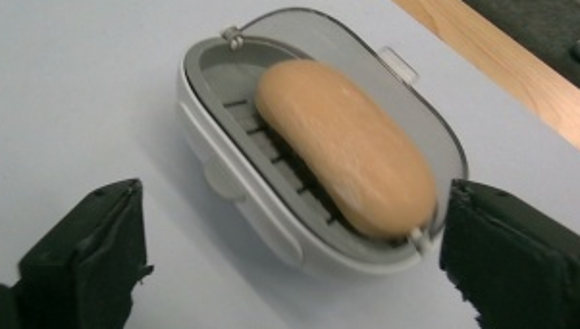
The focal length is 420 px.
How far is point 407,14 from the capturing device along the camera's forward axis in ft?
0.898

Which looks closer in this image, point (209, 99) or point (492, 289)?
point (492, 289)

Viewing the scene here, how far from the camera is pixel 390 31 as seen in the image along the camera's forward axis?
0.265m

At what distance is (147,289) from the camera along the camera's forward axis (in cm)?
18.2

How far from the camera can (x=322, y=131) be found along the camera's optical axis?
159 millimetres

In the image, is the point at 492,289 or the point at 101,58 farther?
the point at 101,58

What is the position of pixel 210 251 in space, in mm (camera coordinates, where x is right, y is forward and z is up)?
(-37, 193, -41)

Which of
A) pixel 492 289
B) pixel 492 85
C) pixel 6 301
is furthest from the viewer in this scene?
pixel 492 85

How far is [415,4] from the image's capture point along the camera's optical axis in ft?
0.977

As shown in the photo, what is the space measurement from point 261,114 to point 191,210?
63 mm

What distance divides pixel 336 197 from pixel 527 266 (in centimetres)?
8.3

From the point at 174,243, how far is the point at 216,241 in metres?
0.020

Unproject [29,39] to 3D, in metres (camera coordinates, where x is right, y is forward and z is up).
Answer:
(-0.150, 0.232, 0.072)

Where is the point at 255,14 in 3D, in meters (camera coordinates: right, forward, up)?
(-0.022, 0.260, 0.092)

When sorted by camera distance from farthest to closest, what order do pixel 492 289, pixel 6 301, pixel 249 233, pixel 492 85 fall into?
pixel 492 85 > pixel 249 233 > pixel 492 289 > pixel 6 301

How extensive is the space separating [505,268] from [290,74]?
114 millimetres

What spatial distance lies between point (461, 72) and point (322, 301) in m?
0.160

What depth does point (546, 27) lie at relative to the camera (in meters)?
1.227

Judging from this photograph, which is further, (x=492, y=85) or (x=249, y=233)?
(x=492, y=85)

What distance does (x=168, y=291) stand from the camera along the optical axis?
0.182m

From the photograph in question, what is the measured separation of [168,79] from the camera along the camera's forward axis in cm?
23.1

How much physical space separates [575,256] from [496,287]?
0.018 meters

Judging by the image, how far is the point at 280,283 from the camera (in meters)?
0.190
